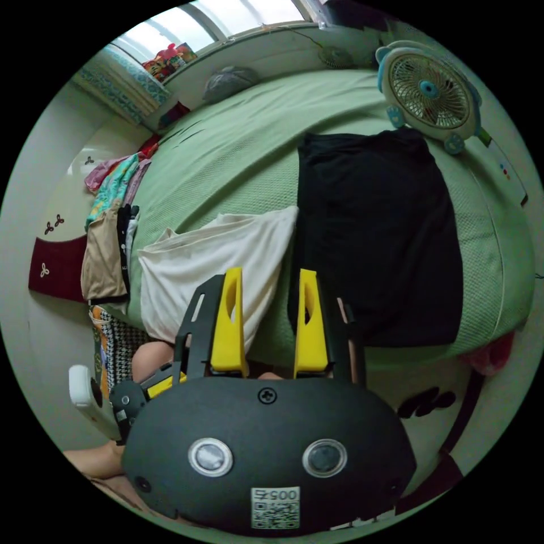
Checking: how far is point (386, 270) from my camera right now? [m] Answer: approx. 0.202 metres
what's the real distance point (386, 270) to point (284, 316)
[m] Answer: approx. 0.177 metres
Depth check: is point (152, 183) in front of point (253, 275) from the camera's point of view? Answer: no
Along the viewing direction, how far away is point (284, 316)? [m] Answer: approx. 0.255 metres
